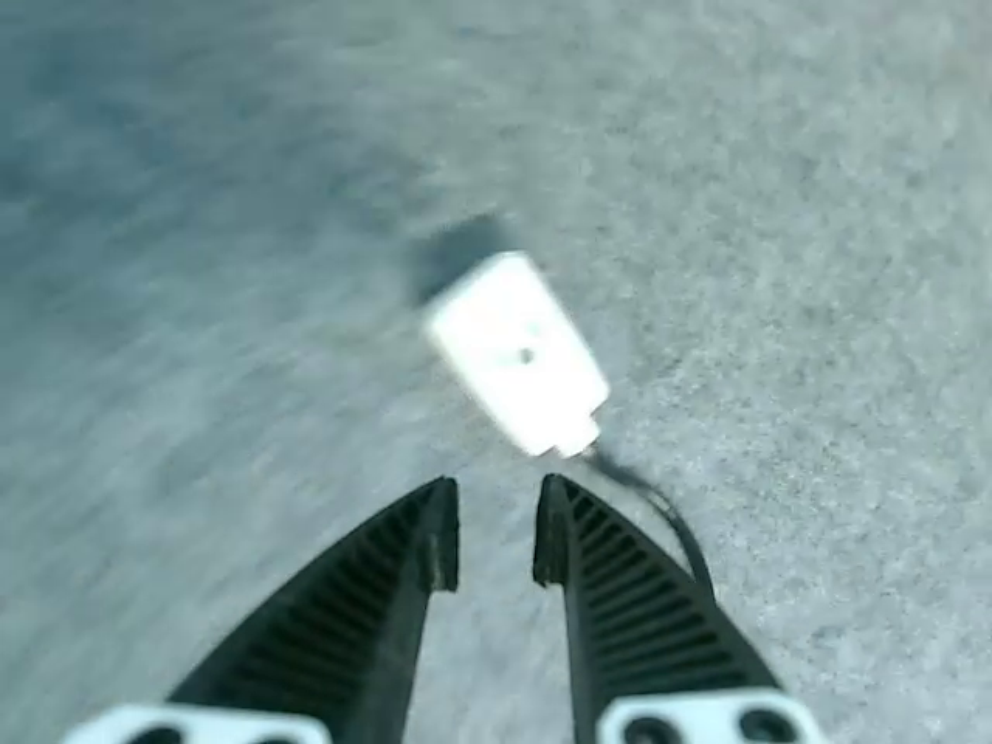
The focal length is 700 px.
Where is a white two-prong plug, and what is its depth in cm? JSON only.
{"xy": [501, 329], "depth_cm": 21.2}
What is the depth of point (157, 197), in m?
0.19
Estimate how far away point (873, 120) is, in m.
0.26
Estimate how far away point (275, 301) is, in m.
0.19
